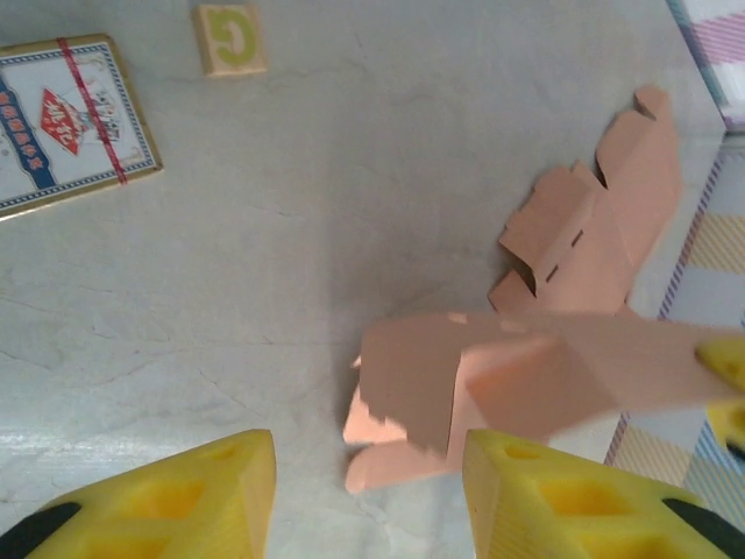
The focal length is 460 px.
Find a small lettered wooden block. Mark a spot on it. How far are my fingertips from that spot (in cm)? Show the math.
Where the fingertips would meet: at (369, 454), depth: about 9.3 cm
Small lettered wooden block: at (231, 39), depth: about 22.0 cm
Forward = object depth - fingertip depth = 22.0 - 9.3 = 12.7 cm
Right of the fingertips: about -6.6 cm
Down from the fingertips: about -15.3 cm
Straight-line distance = sqrt(forward^2 + right^2 + down^2) = sqrt(12.7^2 + (-6.6)^2 + (-15.3)^2) = 21.0 cm
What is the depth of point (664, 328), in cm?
20.9
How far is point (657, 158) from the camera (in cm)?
51.0
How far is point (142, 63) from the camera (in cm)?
21.3
